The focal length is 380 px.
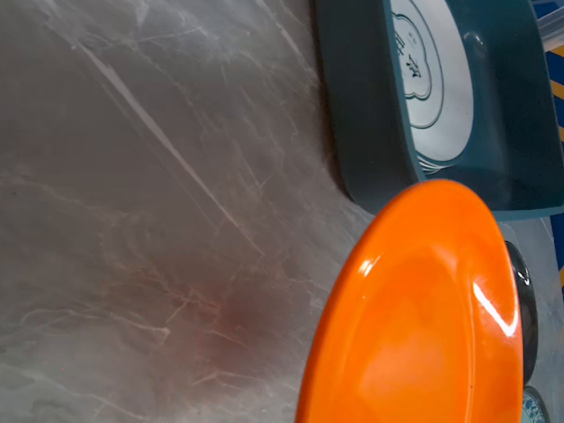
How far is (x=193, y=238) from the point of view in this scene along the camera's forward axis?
0.667ft

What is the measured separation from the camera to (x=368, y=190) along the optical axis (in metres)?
0.26

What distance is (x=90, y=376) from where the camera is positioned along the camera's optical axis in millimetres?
162

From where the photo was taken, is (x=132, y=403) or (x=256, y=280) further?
(x=256, y=280)

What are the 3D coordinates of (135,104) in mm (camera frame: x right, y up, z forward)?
(-72, 49, 197)

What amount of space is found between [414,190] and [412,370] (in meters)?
0.06

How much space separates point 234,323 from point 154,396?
0.05 m

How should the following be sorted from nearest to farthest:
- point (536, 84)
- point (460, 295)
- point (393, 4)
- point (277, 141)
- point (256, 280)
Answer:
point (460, 295) → point (256, 280) → point (277, 141) → point (393, 4) → point (536, 84)

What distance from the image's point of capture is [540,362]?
49.7cm

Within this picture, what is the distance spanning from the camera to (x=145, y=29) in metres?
0.21

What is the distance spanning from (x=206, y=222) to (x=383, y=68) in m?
0.13

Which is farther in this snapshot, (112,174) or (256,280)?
(256,280)

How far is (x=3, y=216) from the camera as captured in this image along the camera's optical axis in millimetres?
154

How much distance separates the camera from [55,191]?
168mm

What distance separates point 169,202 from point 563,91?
779mm

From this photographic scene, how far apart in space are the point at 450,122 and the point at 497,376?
0.24m

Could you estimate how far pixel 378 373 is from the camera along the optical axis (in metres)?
0.12

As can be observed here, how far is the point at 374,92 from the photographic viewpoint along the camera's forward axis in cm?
23.6

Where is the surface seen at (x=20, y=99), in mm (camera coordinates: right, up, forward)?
(-107, 42, 166)

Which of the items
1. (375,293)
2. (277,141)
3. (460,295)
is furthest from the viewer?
(277,141)

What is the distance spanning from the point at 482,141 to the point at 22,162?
1.557ft

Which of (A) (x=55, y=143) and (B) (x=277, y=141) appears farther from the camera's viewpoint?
(B) (x=277, y=141)

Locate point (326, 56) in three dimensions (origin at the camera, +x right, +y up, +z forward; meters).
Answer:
(0.032, 0.103, 0.280)
